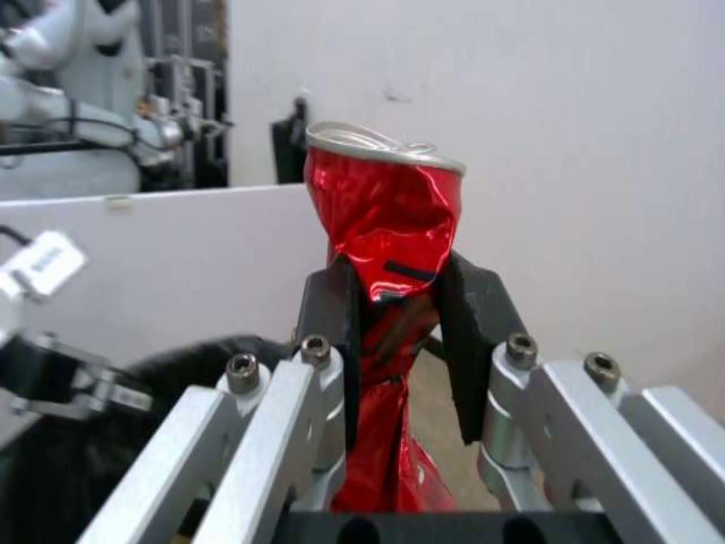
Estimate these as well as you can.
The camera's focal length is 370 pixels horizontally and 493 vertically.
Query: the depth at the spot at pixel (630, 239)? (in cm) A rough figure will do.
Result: Approximately 89cm.
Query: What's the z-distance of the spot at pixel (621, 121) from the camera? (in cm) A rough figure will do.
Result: 87cm.
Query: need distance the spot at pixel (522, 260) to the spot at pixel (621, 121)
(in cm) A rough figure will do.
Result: Roughly 35cm in a straight line.
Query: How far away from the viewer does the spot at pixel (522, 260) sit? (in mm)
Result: The camera is 1075mm from the spot at pixel (522, 260).
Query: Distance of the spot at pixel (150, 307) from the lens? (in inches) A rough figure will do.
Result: The camera is 35in from the spot at pixel (150, 307).
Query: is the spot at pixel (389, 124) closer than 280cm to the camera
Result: Yes.
